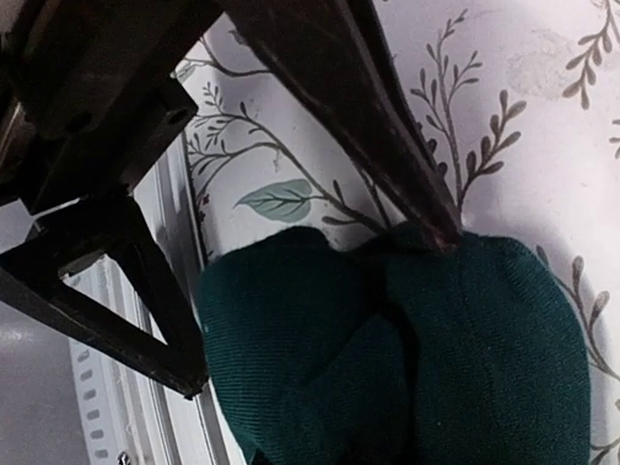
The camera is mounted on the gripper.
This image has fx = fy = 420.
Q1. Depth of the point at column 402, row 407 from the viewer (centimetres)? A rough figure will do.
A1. ~9 cm

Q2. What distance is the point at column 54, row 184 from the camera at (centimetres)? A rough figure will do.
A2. ~11 cm

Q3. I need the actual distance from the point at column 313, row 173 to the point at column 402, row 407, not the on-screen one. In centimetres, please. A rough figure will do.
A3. ~8 cm

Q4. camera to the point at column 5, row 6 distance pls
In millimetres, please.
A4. ~66 mm

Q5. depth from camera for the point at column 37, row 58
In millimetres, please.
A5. ~71 mm

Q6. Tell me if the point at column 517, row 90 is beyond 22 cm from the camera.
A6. no

